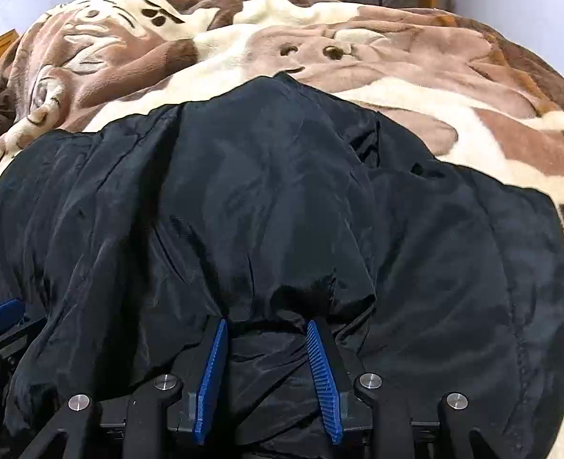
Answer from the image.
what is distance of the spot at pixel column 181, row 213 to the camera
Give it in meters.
0.124 m
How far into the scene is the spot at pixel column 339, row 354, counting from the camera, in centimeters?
8.4 cm
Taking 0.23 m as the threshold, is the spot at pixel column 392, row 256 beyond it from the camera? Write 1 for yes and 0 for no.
0
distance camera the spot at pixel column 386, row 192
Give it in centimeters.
13.1 cm
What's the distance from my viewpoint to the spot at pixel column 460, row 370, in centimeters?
8.7 cm
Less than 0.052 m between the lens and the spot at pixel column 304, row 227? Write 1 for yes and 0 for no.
0
